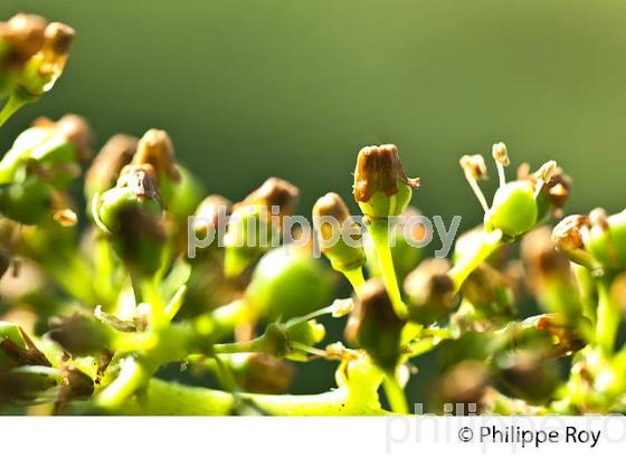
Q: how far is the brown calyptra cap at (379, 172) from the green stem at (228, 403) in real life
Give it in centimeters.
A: The distance is about 1.0 centimeters.
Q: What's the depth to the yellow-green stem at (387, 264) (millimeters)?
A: Estimated at 63 millimeters.
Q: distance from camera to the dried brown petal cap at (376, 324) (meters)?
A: Estimated at 0.060 meters.
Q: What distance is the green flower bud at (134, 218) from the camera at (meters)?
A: The camera is 0.062 meters from the green flower bud at (134, 218).
